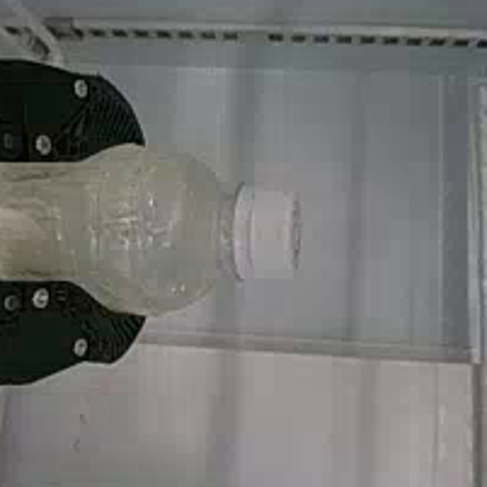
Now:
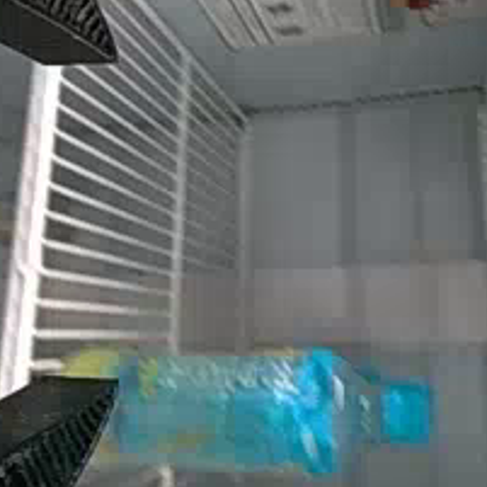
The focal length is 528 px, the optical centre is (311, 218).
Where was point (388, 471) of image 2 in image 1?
out of view
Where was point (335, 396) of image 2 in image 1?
moved
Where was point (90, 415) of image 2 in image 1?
on the gripper
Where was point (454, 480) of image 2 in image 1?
out of view
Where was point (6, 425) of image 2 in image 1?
on the gripper
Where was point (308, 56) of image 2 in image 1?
out of view
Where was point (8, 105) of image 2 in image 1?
out of view
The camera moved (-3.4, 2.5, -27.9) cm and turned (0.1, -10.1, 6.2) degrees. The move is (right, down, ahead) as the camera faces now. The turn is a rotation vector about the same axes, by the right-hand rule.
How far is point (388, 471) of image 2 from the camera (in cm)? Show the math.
Same point in image 1: out of view, so can't triangulate
Estimated depth: about 55.2 cm
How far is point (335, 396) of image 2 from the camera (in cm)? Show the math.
Same point in image 1: it moved, so can't triangulate
Estimated depth: about 25.7 cm
